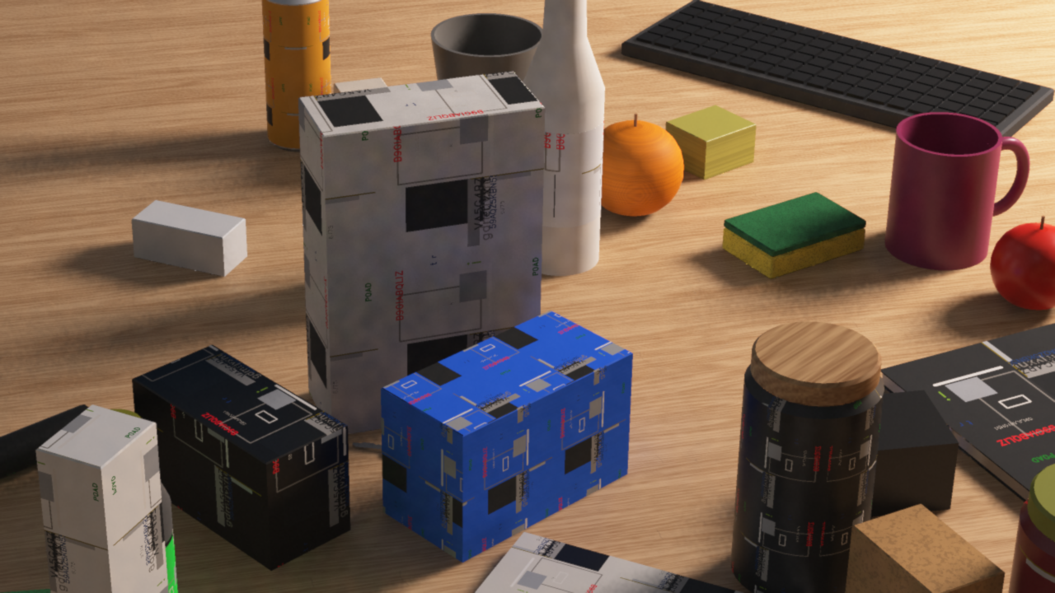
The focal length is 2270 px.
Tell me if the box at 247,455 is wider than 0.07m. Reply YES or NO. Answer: YES.
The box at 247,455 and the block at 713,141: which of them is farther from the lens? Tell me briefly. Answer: It would be the block.
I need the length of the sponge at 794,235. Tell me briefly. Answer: Approximately 0.10m.
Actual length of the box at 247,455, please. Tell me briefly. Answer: close to 0.16m
